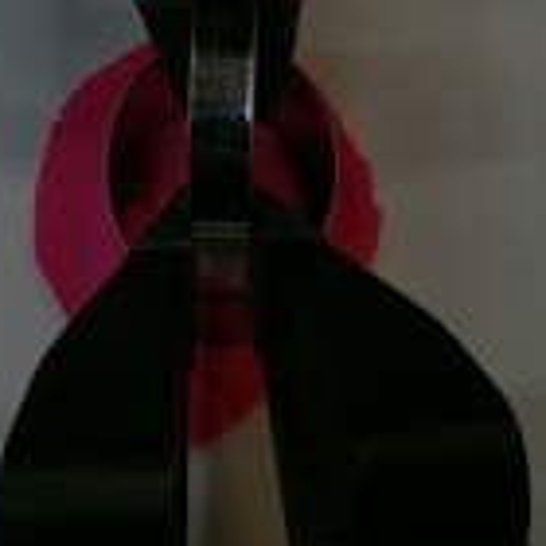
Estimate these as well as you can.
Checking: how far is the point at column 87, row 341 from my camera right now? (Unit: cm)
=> Depth: 9.3 cm.
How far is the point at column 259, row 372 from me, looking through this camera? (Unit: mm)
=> Depth: 133 mm.
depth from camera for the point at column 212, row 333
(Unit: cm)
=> The camera is 12.9 cm from the point at column 212, row 333.
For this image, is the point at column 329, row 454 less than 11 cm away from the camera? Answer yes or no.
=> Yes
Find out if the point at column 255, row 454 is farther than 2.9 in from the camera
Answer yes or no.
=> Yes
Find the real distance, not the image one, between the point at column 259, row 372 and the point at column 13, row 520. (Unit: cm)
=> The distance is about 6.9 cm.
